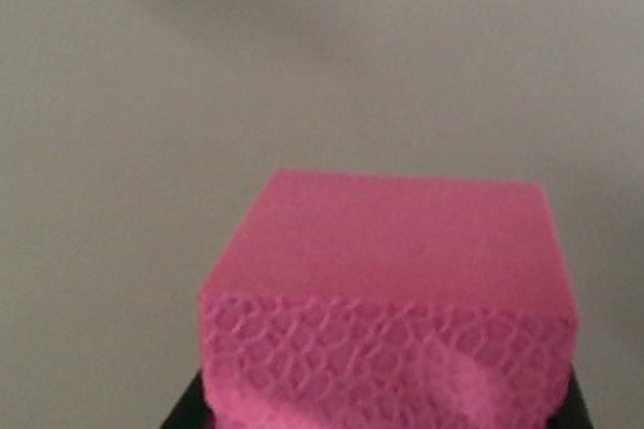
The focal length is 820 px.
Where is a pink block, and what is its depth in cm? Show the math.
Location: (388, 318)
Opposite edges: (207, 389), (565, 389)
Span in the image = 565 - 207 = 358 px
Actual span ~ 5.7 cm
Depth = focal length * actual span / span in the image = 820 * 5.7 / 358 = 13.1 cm
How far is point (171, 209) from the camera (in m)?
0.405
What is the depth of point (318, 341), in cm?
12.5
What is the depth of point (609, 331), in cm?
40.2
